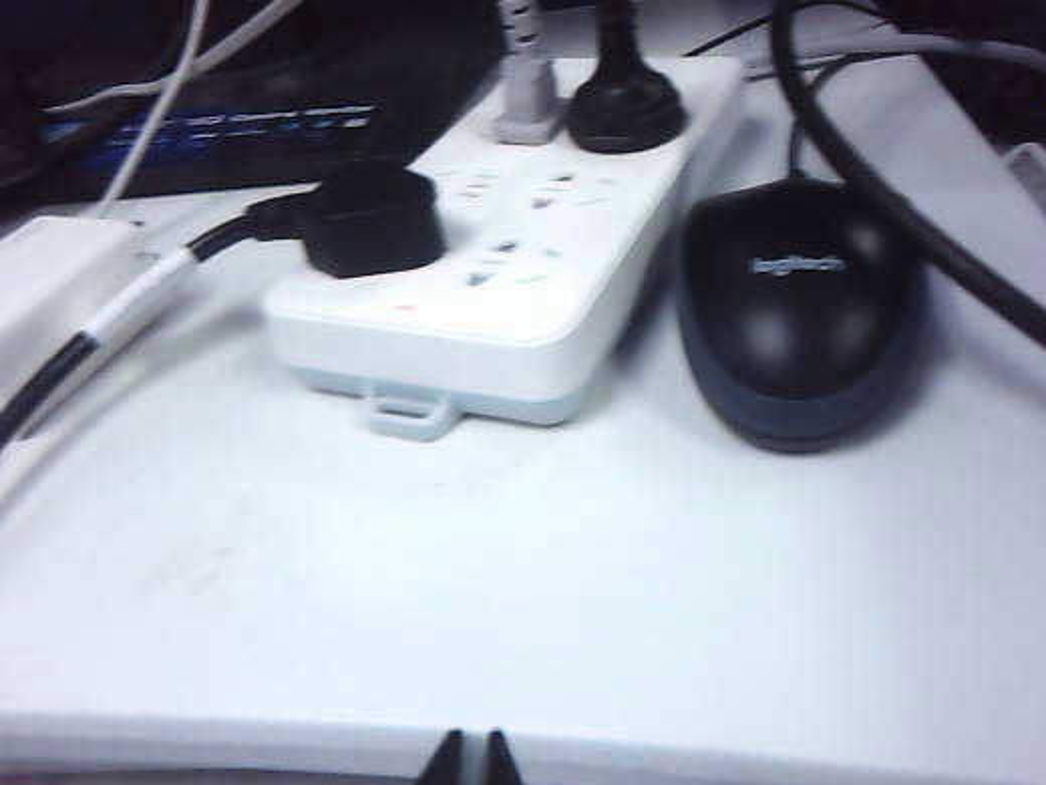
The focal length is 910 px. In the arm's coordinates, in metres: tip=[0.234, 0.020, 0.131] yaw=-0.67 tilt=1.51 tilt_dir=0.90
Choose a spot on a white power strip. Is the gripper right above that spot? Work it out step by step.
White power strip: at (509, 266)
Going straight down, the gripper lands: below the picture
Error right in the picture ≈ -0.009 m
Error up in the picture ≈ 0.151 m
Picture right, in the arm's axes = (cos(yaw), sin(yaw)) = (cos(-0.67), sin(-0.67)) = (0.784, -0.621)
Picture up, in the arm's axes = (-sin(yaw), cos(yaw)) = (0.621, 0.784)
Move = error right * picture right + error up * picture up = -0.009 * (0.784, -0.621) + 0.151 * (0.621, 0.784) = (0.087, 0.124) m
Goal = tip + move = (0.234, 0.020) + (0.087, 0.124) = (0.321, 0.144) m
Length of the move = sqrt(0.087^2 + 0.124^2) = 0.151 m
Lined up (within 0.02 m)? 0.151 >= 0.02, so no
